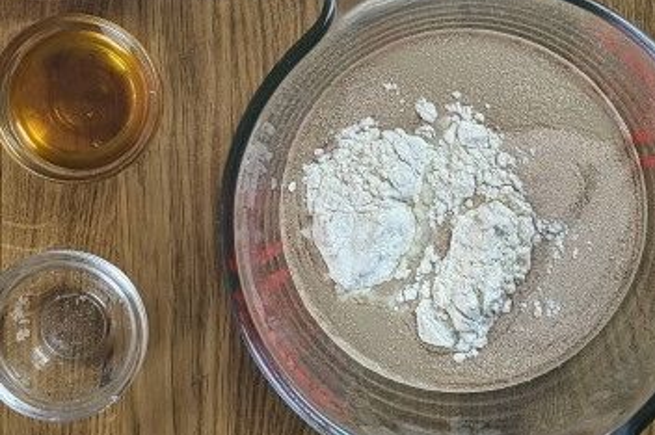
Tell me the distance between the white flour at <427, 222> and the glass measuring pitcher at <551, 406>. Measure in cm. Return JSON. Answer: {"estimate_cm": 9}
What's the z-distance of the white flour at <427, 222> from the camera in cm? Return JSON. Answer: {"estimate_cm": 93}
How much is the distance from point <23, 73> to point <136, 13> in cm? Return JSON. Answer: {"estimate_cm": 5}
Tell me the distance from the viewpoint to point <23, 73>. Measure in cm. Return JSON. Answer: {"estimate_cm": 97}
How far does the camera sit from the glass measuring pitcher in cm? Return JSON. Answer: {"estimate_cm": 94}
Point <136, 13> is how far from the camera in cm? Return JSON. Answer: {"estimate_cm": 98}
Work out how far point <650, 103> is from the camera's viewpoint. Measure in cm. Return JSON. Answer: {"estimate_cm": 93}
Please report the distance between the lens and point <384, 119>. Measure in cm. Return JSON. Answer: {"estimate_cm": 94}
